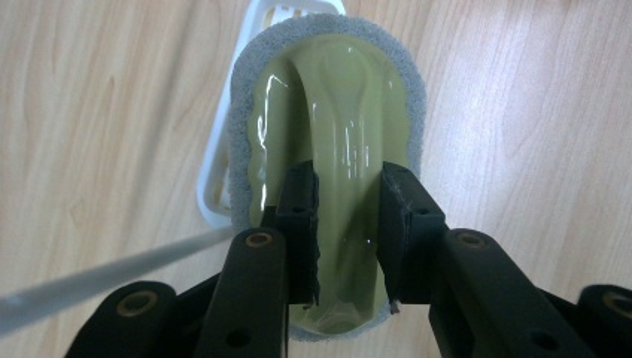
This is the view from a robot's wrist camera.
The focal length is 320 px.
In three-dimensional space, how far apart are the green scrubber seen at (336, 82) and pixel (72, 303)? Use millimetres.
267
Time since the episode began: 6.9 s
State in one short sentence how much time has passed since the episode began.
6.9 seconds have passed since the episode began.
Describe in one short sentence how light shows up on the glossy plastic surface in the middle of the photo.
Bright white reflections show on the glossy plastic.
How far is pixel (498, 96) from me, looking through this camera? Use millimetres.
211
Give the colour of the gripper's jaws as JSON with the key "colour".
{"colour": "black"}
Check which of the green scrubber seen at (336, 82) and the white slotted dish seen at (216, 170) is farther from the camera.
white slotted dish
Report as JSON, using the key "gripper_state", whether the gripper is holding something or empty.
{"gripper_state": "holding something"}
